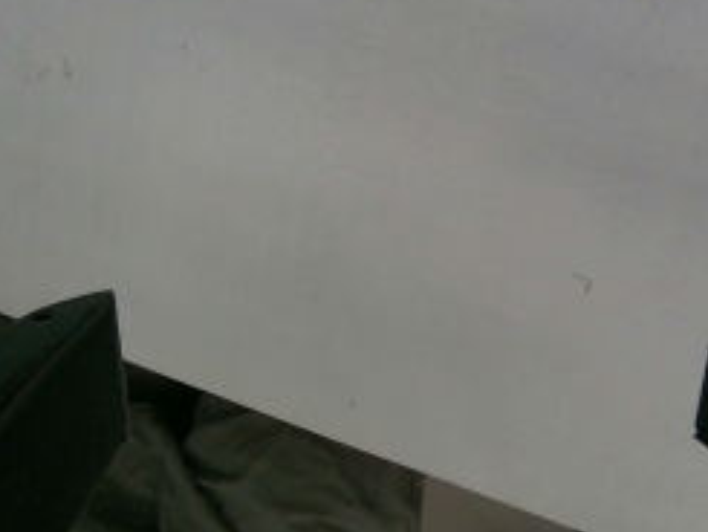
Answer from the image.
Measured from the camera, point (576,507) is 25.9 cm away.
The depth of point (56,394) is 7.5 cm.
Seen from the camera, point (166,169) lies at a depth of 27.3 cm.
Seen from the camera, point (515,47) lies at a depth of 23.2 cm.
